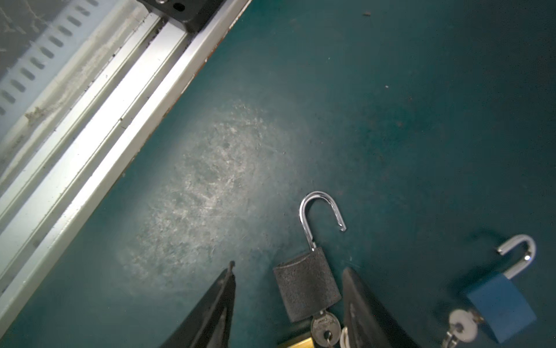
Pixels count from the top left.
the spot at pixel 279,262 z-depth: 0.13 m.
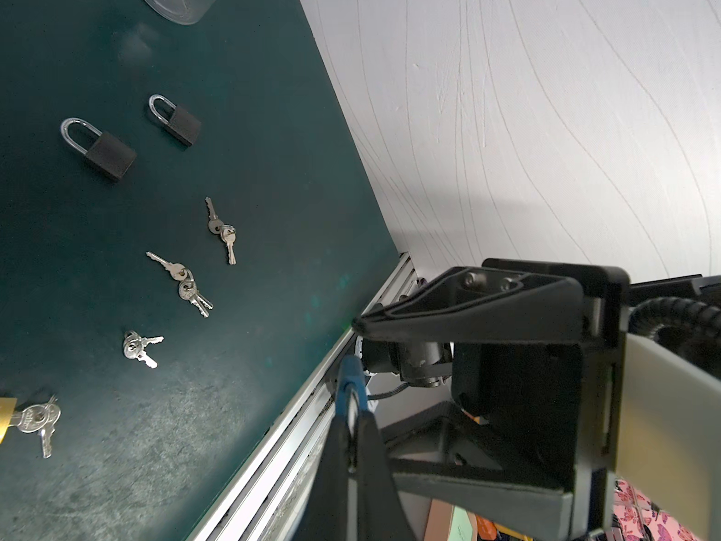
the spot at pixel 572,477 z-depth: 0.12 m.
